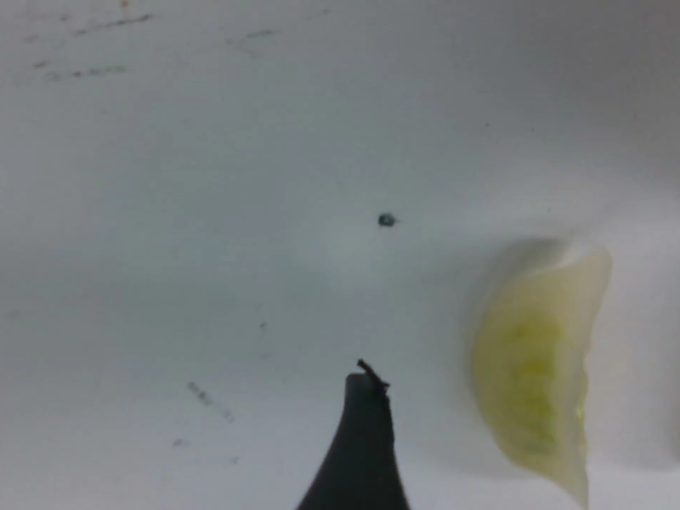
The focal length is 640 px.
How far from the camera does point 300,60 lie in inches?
5.99

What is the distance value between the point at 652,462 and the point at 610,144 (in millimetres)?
79

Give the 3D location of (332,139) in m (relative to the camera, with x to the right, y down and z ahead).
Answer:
(-0.002, -0.028, 0.155)

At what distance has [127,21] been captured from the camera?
147mm

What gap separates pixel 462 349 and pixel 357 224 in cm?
4.1

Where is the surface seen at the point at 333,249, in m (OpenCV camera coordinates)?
(-0.001, -0.001, 0.157)

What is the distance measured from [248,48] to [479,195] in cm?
6.6

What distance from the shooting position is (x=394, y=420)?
159mm

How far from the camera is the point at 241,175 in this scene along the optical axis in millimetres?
153

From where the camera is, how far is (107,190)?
0.15m

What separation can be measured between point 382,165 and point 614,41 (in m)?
0.06

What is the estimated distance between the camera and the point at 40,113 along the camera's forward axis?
146mm

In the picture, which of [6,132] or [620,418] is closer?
[6,132]

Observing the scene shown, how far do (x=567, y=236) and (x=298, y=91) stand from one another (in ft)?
0.25

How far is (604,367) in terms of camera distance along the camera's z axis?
0.17 metres

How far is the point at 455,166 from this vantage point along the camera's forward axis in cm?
15.9

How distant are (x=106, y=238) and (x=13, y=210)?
22 mm

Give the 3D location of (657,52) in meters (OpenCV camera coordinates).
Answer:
(0.077, -0.049, 0.161)

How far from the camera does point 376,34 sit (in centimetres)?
15.4
